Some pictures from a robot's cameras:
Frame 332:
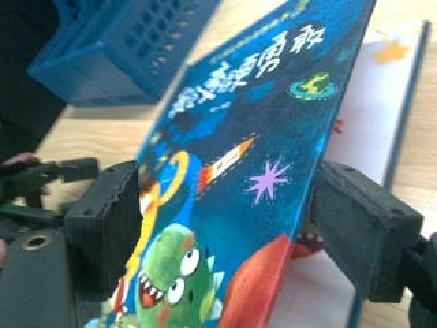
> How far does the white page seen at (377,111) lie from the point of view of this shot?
180 millimetres
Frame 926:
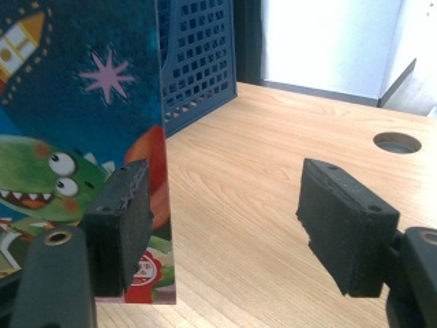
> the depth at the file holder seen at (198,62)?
430 millimetres
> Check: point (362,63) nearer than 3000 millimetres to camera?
yes
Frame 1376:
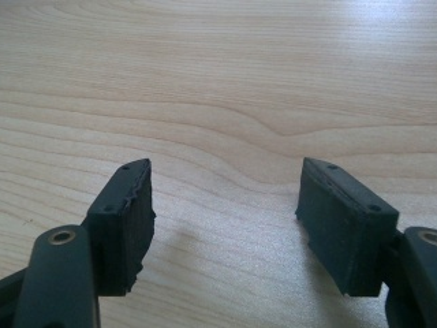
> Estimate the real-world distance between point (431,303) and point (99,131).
149 millimetres
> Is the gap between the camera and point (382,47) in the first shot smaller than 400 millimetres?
yes
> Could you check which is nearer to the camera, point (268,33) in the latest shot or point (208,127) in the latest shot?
point (208,127) in the latest shot
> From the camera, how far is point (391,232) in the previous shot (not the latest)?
68 millimetres
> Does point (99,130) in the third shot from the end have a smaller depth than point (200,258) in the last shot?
no
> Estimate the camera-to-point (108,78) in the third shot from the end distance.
336 millimetres
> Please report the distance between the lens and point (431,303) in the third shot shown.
52 millimetres
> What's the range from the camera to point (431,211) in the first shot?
139 millimetres
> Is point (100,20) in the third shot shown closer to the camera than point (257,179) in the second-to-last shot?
yes
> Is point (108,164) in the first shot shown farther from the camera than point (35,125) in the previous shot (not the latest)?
yes
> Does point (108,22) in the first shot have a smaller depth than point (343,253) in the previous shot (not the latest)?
no
